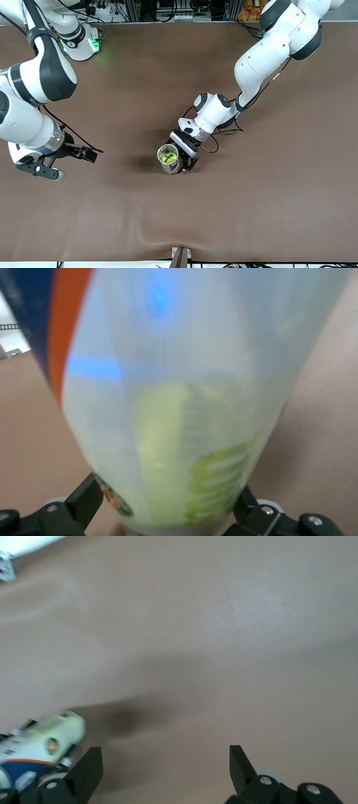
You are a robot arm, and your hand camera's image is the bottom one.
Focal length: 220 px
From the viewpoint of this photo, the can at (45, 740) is 0.35 m away.
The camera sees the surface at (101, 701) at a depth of 0.47 m.
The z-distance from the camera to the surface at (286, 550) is 0.40 m.
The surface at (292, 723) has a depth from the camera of 0.45 m.
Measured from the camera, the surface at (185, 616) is 0.43 m away.
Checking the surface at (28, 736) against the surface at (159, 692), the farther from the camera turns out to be the surface at (159, 692).
